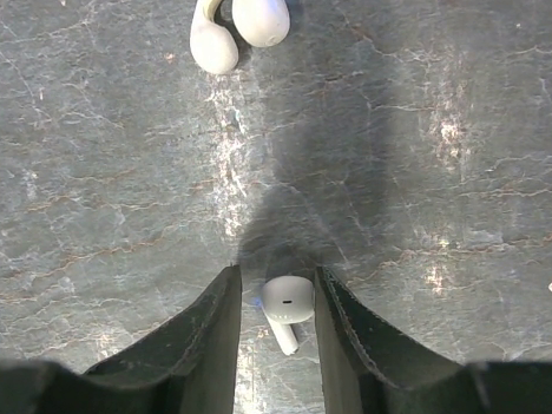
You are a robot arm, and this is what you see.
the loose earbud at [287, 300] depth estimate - 0.153 m
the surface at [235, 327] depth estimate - 0.132 m
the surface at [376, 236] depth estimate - 0.143 m
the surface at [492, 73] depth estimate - 0.121 m
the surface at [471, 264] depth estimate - 0.141 m
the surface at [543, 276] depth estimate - 0.139 m
